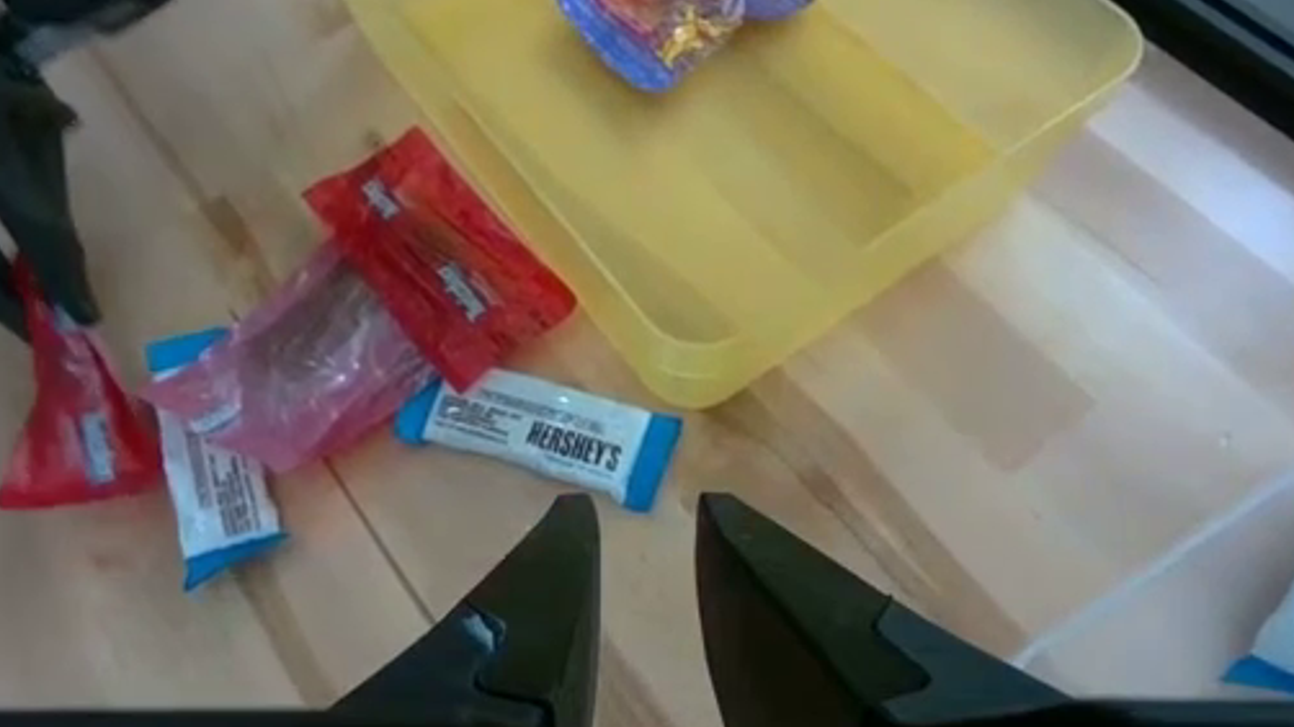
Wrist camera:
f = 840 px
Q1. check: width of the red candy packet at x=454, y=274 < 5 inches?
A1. Yes.

